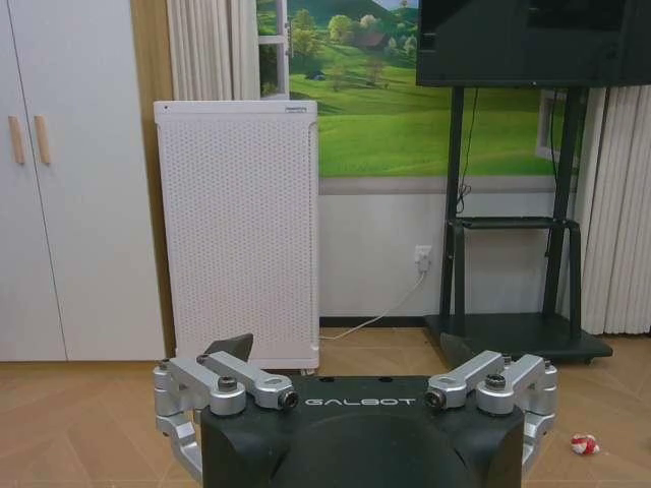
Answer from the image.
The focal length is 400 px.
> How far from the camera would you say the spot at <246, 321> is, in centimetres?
roughly 153.0 cm
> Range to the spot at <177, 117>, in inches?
roughly 53.3 in
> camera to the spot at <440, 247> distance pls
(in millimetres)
roughly 1997 mm
